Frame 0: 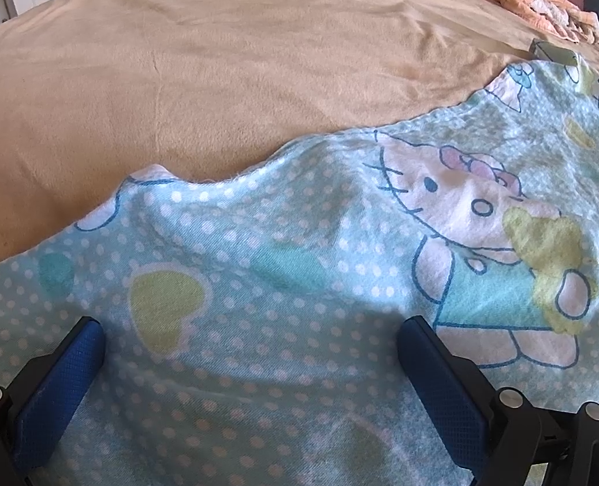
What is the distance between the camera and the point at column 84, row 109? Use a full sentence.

The point at column 84, row 109 appears at a camera distance of 0.142 meters.

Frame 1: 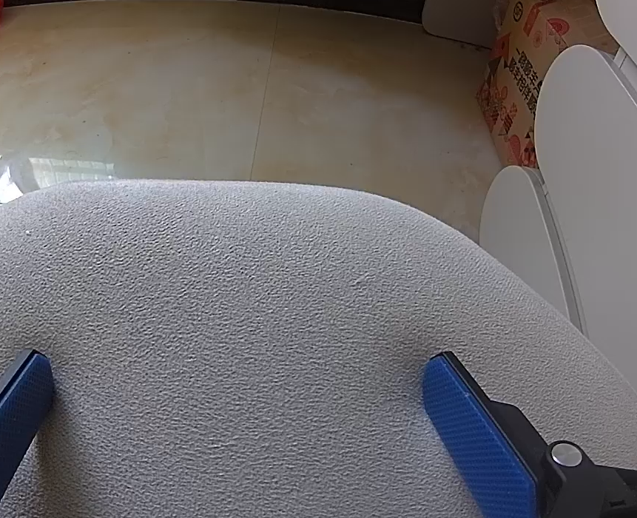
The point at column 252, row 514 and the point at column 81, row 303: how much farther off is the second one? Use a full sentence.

The point at column 81, row 303 sits deeper in the scene than the point at column 252, row 514, by 0.021 meters.

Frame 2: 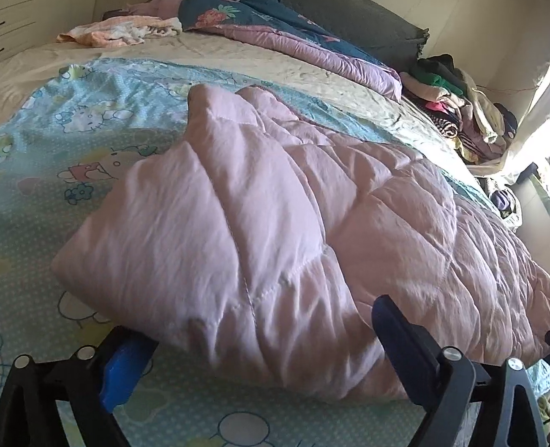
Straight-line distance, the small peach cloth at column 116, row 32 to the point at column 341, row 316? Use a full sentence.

As the crow flies, the small peach cloth at column 116, row 32 to the point at column 341, row 316 is 1.044 meters.

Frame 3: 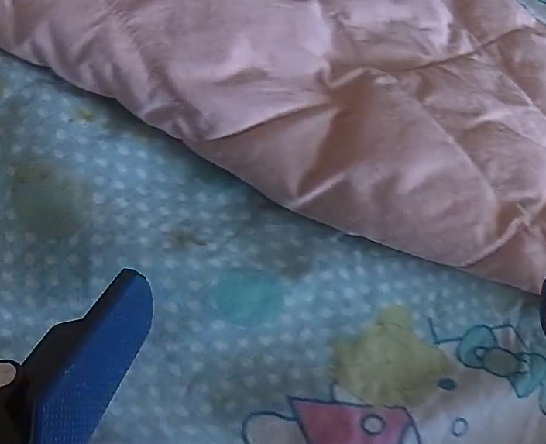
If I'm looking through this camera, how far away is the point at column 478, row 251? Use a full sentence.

The distance from the camera to the point at column 478, row 251 is 0.149 meters.

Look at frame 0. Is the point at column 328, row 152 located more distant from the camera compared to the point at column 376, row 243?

Yes.

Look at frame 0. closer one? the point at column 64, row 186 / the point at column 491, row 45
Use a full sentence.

For the point at column 64, row 186 versus the point at column 491, row 45, closer to the camera is the point at column 64, row 186.

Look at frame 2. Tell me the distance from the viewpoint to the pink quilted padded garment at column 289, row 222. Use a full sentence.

From the lens, the pink quilted padded garment at column 289, row 222 is about 0.112 meters away.

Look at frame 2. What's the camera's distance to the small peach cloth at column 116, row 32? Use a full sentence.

From where the picture was taken, the small peach cloth at column 116, row 32 is about 0.598 meters away.

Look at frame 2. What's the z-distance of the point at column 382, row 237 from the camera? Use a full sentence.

In camera coordinates, the point at column 382, row 237 has a depth of 0.145 meters.

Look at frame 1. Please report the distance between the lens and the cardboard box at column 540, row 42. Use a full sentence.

The range from the camera to the cardboard box at column 540, row 42 is 0.700 meters.

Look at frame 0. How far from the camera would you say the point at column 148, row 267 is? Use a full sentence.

The camera's distance to the point at column 148, row 267 comes out to 0.096 meters.

